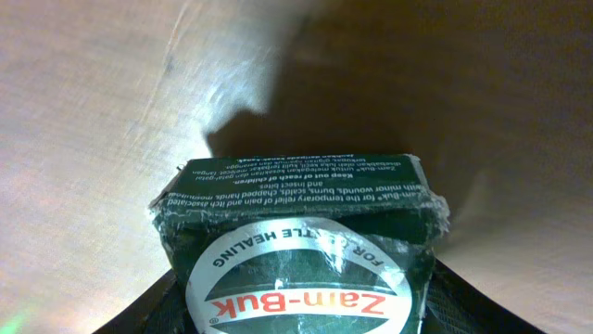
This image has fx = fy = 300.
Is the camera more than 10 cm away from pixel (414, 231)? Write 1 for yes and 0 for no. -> 0
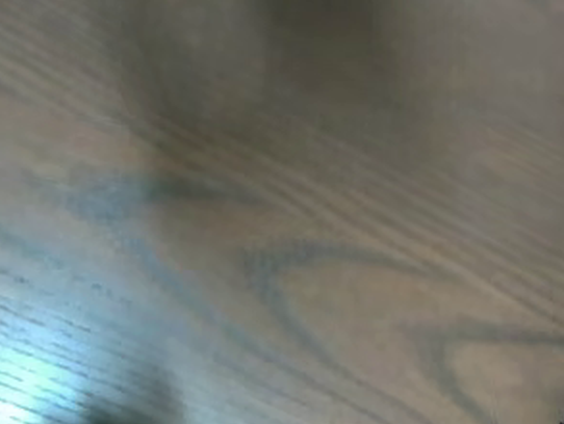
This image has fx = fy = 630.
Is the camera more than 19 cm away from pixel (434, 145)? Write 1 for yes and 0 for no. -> 1
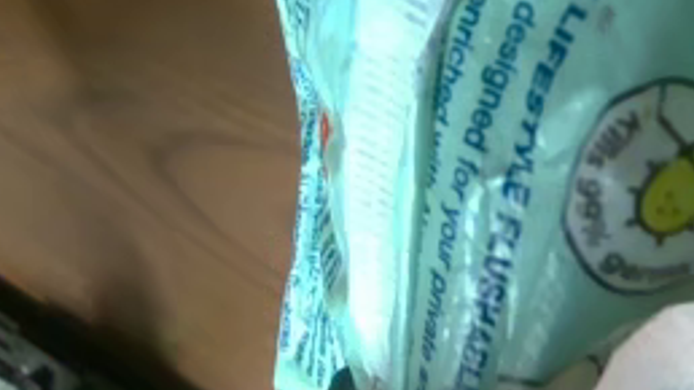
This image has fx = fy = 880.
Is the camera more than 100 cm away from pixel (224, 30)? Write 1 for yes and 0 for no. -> 0
